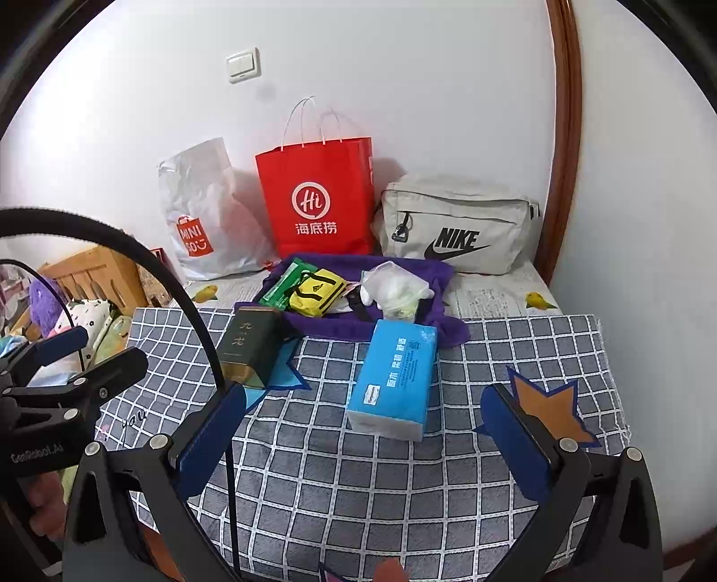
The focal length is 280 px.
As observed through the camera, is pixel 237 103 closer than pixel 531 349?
No

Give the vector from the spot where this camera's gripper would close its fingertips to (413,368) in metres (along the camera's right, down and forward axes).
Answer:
(0.059, 0.041, 0.198)

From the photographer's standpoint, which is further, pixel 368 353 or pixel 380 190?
pixel 380 190

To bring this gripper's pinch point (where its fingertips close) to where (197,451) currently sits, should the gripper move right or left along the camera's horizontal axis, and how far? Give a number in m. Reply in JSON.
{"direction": "left", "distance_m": 0.052}

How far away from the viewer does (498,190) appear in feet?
1.725

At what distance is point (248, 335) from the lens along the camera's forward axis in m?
0.385

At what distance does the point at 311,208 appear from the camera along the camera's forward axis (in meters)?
0.558

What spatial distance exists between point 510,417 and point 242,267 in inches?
25.13

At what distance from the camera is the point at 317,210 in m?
0.558

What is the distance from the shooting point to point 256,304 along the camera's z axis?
45.8 cm

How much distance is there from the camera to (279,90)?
0.499 m

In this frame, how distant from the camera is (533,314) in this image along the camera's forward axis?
1.494 ft

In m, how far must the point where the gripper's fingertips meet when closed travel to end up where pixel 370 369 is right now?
0.210

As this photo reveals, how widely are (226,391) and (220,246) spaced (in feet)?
1.810

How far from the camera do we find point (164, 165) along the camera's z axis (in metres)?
0.404

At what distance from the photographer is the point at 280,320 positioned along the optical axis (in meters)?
0.434

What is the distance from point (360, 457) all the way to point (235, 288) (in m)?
0.472

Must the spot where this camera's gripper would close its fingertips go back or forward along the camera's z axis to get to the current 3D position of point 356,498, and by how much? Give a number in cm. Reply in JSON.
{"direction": "forward", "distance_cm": 12.9}

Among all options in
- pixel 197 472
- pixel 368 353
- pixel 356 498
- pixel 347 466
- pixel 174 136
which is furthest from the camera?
pixel 174 136

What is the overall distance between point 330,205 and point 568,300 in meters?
0.665

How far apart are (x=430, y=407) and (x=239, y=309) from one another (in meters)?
0.337

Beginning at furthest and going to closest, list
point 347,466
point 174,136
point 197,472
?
point 174,136, point 347,466, point 197,472

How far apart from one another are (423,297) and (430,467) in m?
0.277

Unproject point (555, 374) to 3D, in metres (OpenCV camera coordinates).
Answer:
(0.304, 0.111, 0.353)

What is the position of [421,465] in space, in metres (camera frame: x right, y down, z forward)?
(0.068, 0.191, 0.282)

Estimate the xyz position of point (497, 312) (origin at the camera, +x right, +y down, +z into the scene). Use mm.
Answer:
(251, 14, 481)
